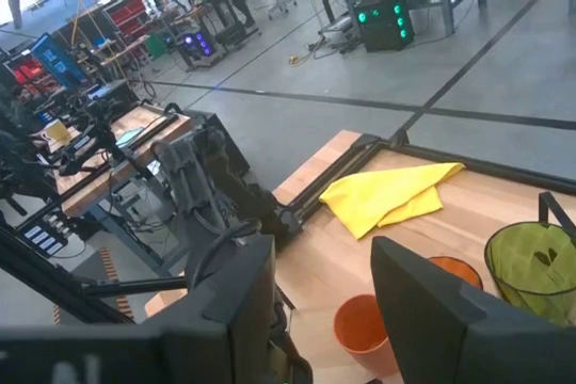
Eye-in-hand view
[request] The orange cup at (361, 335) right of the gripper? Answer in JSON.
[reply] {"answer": true}
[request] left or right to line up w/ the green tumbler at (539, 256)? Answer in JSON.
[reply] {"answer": "right"}
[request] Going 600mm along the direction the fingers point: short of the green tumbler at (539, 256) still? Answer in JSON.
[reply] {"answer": false}
